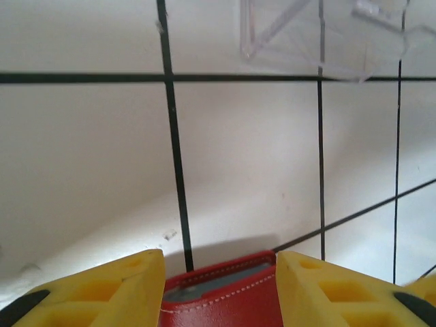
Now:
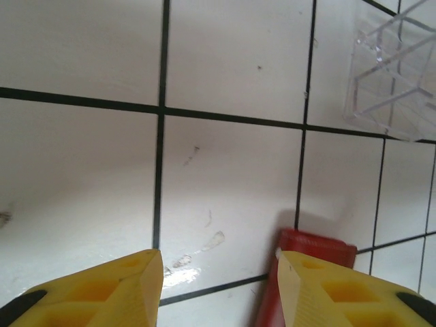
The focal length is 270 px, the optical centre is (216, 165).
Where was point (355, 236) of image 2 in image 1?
[294, 219]
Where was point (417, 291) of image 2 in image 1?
[393, 264]
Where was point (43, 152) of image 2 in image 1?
out of view
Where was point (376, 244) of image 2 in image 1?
[327, 223]
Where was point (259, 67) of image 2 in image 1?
out of view
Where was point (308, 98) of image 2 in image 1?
[166, 32]
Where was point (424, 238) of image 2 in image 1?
[395, 201]
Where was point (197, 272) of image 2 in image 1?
out of view
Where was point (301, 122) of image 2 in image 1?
[160, 70]
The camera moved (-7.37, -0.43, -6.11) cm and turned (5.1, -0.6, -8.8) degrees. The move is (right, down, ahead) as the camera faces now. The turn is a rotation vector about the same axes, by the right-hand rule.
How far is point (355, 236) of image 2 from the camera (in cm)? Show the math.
Same point in image 1: (294, 219)
Lens distortion: small
Corrected for the turn = (294, 219) rotated by (-5.1, 0.6, 8.8) degrees = (288, 257)
Disparity in x = 288 - 355 = -67 px
Pixels from centre = 288 - 216 = 72 px
Depth = (focal length * move right - pixels from centre * move ahead) / disparity = (270 * (-7.37) - 72 * (-6.11)) / (-67) = (-1989.9 - (-439.92)) / (-67) = -1549.98 / (-67) = 23.1 cm
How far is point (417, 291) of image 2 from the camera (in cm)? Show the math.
Same point in image 1: (393, 264)
Lens distortion: small
Corrected for the turn = (393, 264) rotated by (-5.1, 0.6, 8.8) degrees = (385, 321)
Disparity in x = 385 - 417 = -32 px
Pixels from centre = 385 - 216 = 169 px
Depth = (focal length * move right - pixels from centre * move ahead) / disparity = (270 * (-7.37) - 169 * (-6.11)) / (-32) = (-1989.9 - (-1032.59)) / (-32) = -957.31 / (-32) = 29.9 cm
